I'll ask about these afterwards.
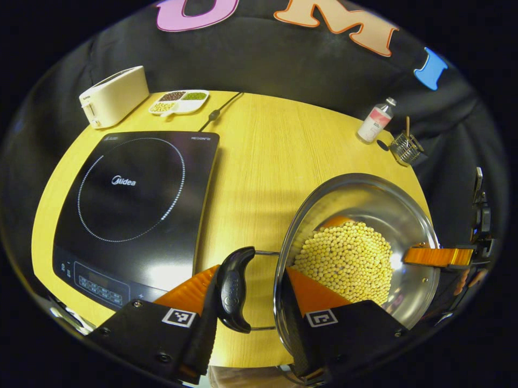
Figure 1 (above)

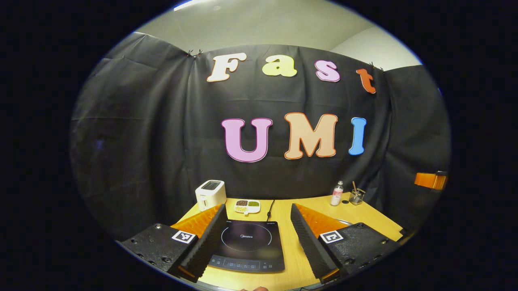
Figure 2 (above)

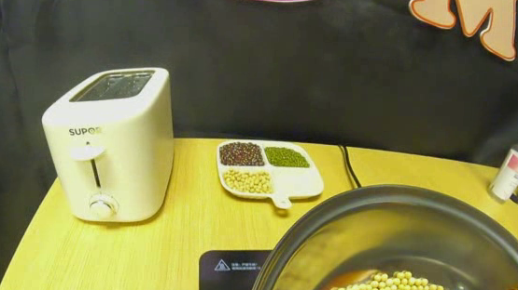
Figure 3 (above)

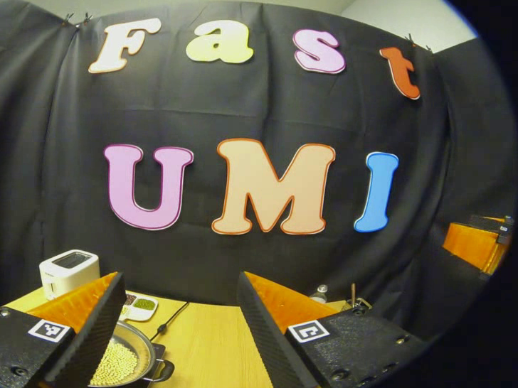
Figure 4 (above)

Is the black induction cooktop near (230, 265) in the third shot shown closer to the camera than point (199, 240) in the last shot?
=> yes
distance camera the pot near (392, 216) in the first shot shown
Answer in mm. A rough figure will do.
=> around 200 millimetres
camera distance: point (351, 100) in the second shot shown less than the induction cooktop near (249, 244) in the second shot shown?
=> no
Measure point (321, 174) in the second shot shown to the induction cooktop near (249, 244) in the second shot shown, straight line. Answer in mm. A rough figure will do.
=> around 629 millimetres
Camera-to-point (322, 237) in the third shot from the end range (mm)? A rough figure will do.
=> around 63 millimetres
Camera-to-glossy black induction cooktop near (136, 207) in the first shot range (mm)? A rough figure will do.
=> around 181 millimetres
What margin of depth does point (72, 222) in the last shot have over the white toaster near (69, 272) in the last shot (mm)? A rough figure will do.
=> around 156 millimetres
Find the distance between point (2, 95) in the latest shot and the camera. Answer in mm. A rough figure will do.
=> around 298 millimetres
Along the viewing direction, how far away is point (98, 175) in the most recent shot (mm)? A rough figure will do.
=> around 582 millimetres
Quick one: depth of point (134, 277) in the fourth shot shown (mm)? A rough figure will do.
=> around 624 millimetres
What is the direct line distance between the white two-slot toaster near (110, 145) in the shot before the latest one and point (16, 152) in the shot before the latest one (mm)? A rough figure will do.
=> around 301 millimetres
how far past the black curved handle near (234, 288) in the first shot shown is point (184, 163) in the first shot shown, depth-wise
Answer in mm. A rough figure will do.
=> around 129 millimetres
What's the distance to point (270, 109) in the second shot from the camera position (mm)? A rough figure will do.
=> around 706 millimetres
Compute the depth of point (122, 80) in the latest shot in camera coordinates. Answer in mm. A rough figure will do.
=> around 556 millimetres
